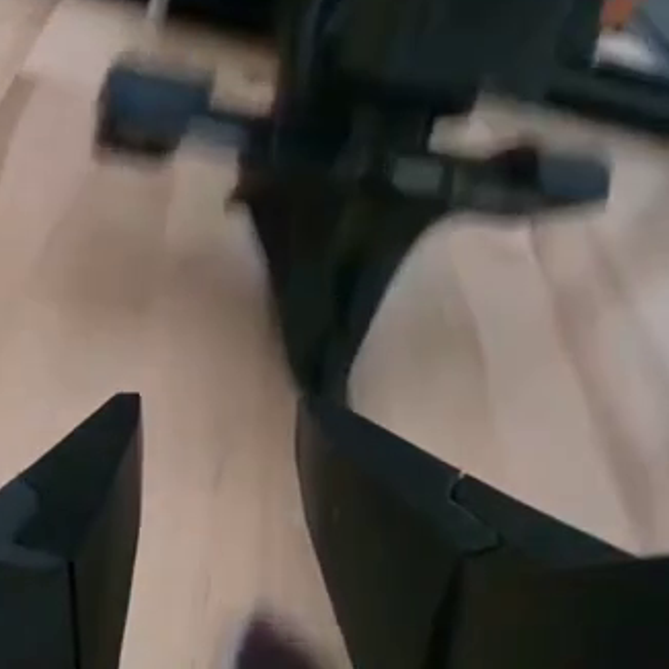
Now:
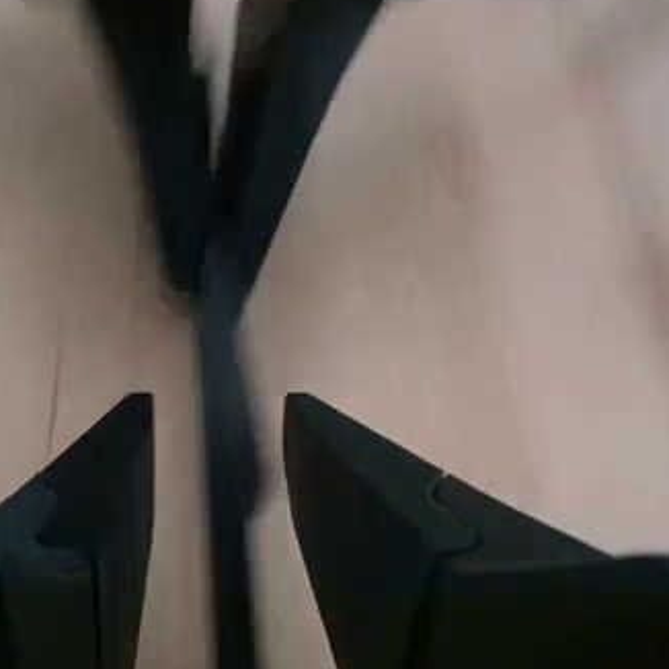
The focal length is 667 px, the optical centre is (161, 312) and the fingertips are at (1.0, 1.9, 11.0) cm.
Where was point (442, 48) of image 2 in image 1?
[463, 281]
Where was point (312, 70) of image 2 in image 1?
[383, 260]
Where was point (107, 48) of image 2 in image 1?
[264, 251]
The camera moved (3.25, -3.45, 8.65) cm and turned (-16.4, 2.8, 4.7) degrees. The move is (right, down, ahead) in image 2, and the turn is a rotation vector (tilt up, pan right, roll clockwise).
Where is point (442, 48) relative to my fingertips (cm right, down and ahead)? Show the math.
Match in image 1: (463, 281)
Lens distortion: small, but there's too little parallax to triangulate reliably
Depth by eye ≈ 19.9 cm
Right of the camera = (x - centre x) * depth / focal length = (442 - 161) * 19.9 / 667 = 8.4 cm
Down from the camera = (y - centre y) * depth / focal length = (48 - 312) * 19.9 / 667 = -7.9 cm
Offset = (right, down, depth) - fingertips = (8.4, -7.9, 19.9) - (1.0, 1.9, 11.0) = (7.4, -9.8, 8.9) cm
Between the fingers? no
